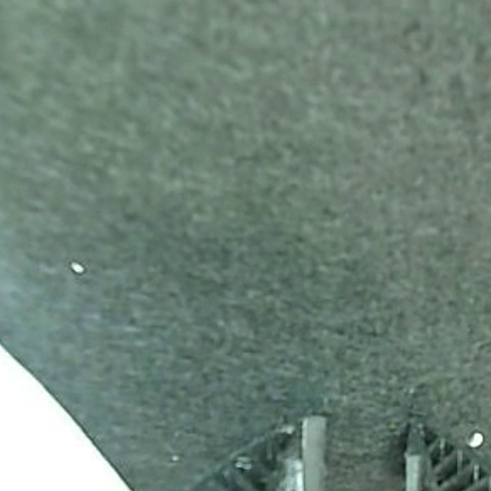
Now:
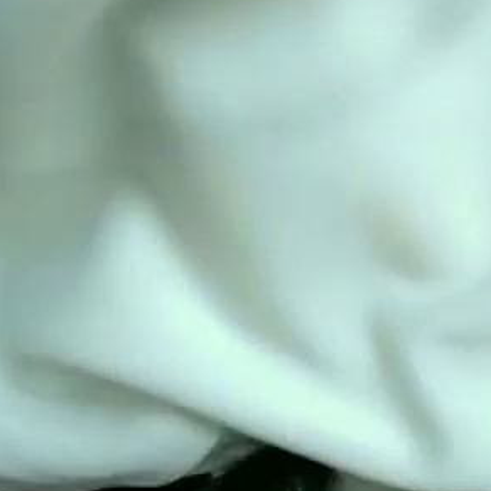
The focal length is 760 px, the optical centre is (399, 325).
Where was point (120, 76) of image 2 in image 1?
out of view
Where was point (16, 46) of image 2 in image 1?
out of view
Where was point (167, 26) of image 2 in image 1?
out of view
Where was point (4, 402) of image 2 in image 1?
out of view
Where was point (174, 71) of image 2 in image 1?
out of view
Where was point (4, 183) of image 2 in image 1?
out of view
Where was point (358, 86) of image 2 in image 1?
out of view
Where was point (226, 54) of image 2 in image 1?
out of view
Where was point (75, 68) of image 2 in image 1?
out of view
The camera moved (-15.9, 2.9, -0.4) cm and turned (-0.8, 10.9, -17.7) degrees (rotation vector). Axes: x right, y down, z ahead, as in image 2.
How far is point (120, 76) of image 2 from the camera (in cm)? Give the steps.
Match in image 1: out of view, so can't triangulate
Depth by eye: about 12.4 cm
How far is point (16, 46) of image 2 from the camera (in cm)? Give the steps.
Match in image 1: out of view, so can't triangulate
Depth by eye: about 12.1 cm
